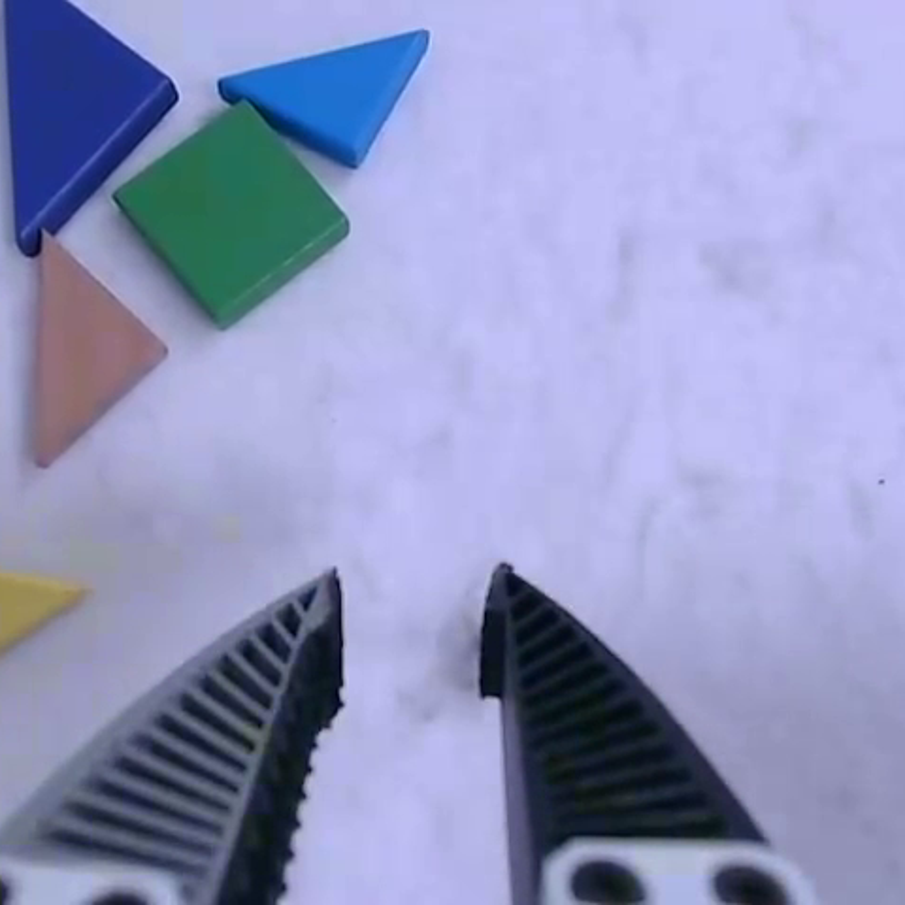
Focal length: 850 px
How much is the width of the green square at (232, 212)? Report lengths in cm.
Close to 3.6 centimetres.
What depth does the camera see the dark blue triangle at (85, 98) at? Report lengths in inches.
Looks like 7.3 inches.
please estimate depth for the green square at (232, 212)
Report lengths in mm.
About 181 millimetres.
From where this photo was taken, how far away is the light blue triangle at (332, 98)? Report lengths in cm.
Maybe 18.8 centimetres.
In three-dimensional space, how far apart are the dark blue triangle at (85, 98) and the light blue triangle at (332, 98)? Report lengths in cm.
Somewhere around 5.3 centimetres.
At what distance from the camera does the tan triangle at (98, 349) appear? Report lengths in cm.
That's 17.7 centimetres.
